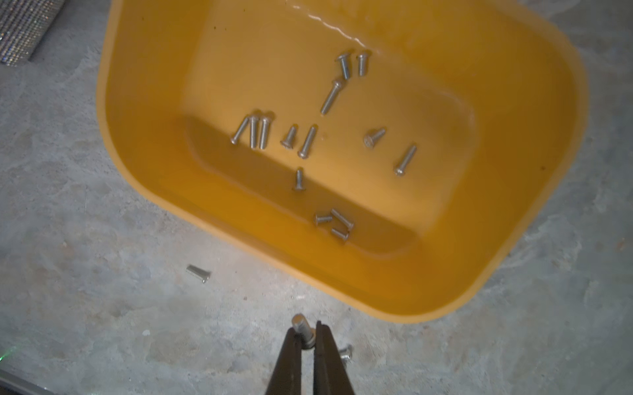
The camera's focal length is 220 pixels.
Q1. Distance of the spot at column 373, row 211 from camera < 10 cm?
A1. No.

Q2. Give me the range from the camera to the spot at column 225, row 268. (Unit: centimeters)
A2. About 21.9 cm from the camera.

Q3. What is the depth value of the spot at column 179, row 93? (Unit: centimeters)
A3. The camera is 18.2 cm from the spot at column 179, row 93.

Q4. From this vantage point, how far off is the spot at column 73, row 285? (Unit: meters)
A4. Roughly 0.235 m.

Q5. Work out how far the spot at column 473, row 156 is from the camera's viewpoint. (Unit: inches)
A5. The depth is 6.7 in.

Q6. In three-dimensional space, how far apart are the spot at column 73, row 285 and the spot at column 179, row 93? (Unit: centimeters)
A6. They're about 22.4 cm apart.

